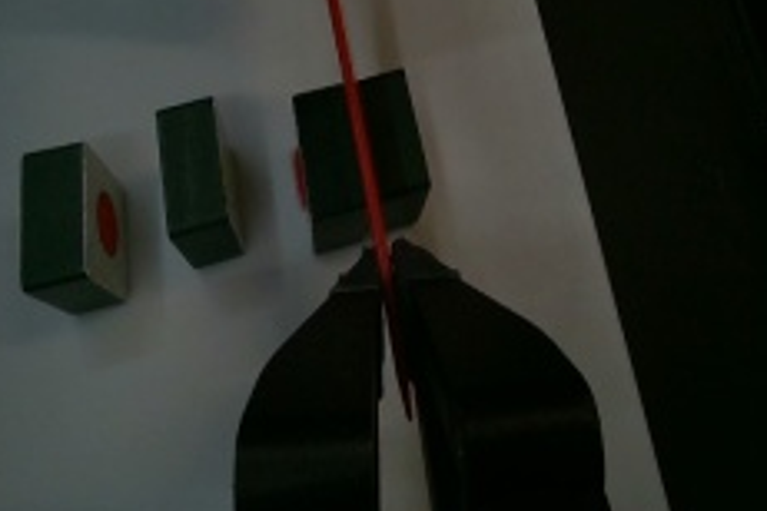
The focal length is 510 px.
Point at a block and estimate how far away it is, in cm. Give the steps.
Location: (74, 207)
Endpoints: (21, 227), (124, 227)
Size in the image = 124 - 21 = 103 px
Actual size ≈ 3.3 cm
Distance from the camera = focal length · actual size / size in the image = 510 · 3.3 / 103 = 16.3 cm
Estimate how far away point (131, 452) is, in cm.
17.6
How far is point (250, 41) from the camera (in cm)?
22.4
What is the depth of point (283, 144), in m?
0.21
